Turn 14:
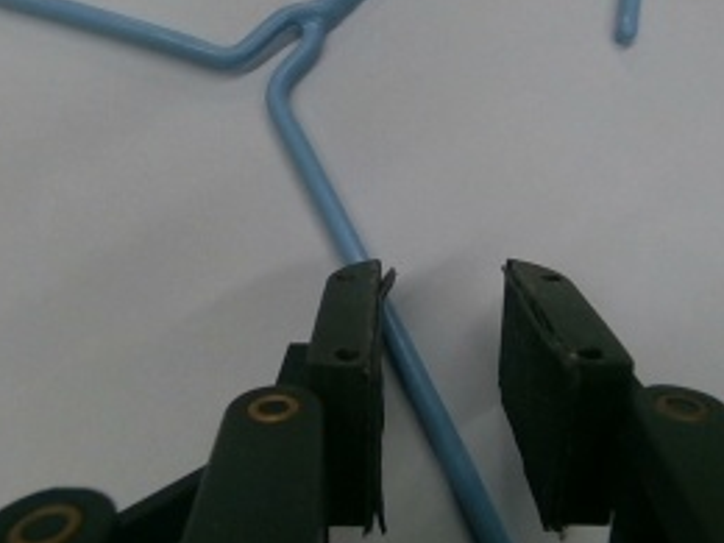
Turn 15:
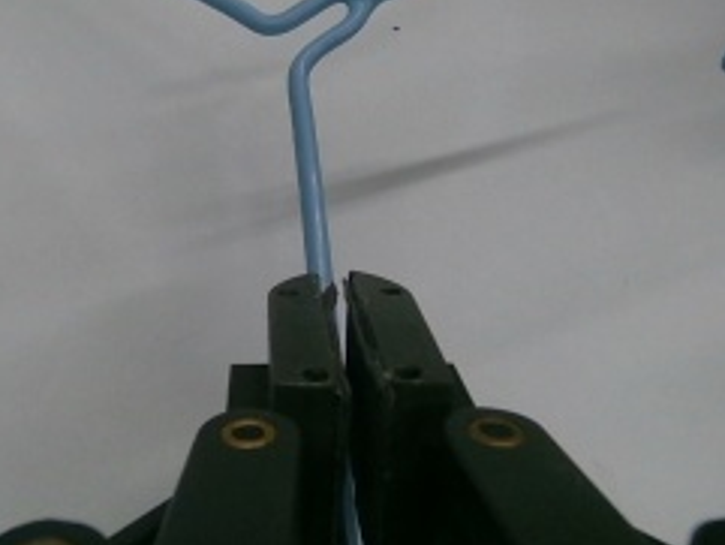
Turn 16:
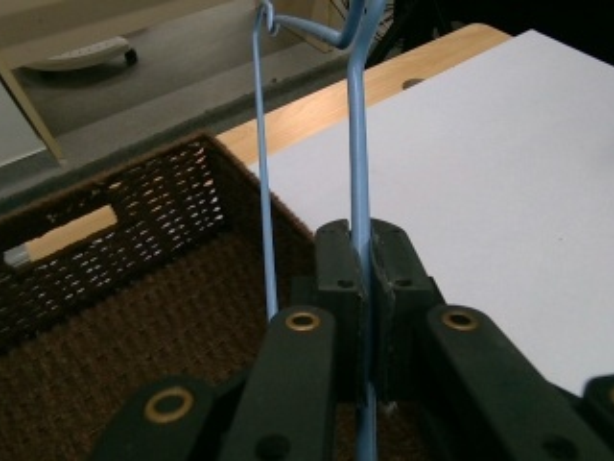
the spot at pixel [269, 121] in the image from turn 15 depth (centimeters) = 17.9
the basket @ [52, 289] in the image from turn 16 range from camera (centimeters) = 34.4
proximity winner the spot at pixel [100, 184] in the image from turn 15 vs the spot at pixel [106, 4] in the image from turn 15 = spot at pixel [100, 184] in the image from turn 15
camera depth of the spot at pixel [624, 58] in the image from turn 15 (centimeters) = 22.9
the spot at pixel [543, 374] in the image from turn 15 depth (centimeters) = 15.9
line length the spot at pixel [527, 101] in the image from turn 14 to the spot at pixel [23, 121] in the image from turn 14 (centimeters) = 10.3
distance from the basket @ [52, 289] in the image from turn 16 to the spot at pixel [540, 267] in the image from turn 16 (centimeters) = 43.5
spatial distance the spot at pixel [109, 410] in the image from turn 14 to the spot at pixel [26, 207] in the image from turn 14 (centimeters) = 4.4
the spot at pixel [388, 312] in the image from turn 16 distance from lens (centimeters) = 7.7
